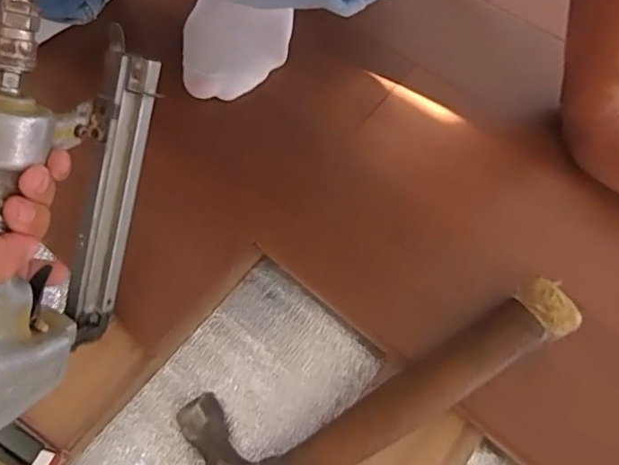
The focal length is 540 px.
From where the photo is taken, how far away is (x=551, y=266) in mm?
557

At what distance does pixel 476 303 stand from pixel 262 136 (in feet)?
0.823

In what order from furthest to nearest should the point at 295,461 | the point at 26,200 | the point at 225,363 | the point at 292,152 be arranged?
the point at 292,152, the point at 225,363, the point at 295,461, the point at 26,200

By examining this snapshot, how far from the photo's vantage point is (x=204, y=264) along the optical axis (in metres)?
0.534

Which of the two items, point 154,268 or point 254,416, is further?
point 154,268

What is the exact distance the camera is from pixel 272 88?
1.776 feet

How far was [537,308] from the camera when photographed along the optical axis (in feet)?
1.434

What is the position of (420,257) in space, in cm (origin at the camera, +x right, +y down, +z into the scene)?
(9.9, 2.0, 57.1)

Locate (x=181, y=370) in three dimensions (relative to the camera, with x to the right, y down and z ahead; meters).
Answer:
(-0.103, 0.106, 0.432)

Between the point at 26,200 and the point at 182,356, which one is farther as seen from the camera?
the point at 182,356

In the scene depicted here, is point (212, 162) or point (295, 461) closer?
point (295, 461)

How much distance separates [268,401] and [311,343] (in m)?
0.056

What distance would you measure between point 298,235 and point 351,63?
17.5cm

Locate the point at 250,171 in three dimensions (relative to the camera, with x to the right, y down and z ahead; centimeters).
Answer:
(-6.2, -6.3, 54.3)

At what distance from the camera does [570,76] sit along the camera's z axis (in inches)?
19.78

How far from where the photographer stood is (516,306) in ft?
1.447

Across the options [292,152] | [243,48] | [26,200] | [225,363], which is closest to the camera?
[26,200]

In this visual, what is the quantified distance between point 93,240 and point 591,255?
42.8 cm

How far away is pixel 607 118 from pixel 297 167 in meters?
0.254

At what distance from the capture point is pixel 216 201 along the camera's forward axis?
0.539 m

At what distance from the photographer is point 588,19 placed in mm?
455

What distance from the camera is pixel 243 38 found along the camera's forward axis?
49.5 cm

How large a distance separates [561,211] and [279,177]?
0.253 metres
